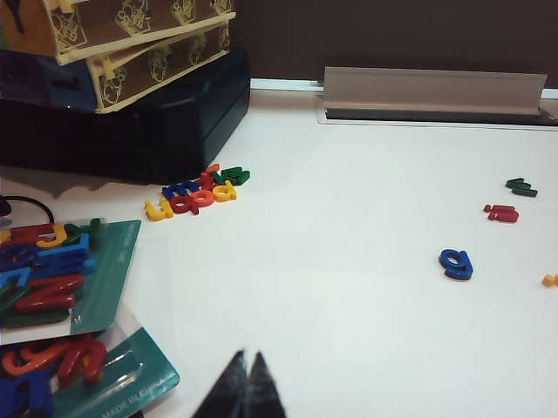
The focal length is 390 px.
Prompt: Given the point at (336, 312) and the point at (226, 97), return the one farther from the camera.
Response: point at (226, 97)

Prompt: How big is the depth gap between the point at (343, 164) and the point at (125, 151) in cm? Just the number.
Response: 7.5

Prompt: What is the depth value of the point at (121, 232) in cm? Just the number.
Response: 31.5

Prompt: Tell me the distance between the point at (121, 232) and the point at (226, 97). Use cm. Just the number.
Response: 24.0

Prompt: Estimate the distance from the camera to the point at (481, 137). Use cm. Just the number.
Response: 56.3

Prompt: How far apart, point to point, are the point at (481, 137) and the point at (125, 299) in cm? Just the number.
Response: 50.8

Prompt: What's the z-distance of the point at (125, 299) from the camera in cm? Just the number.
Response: 29.1

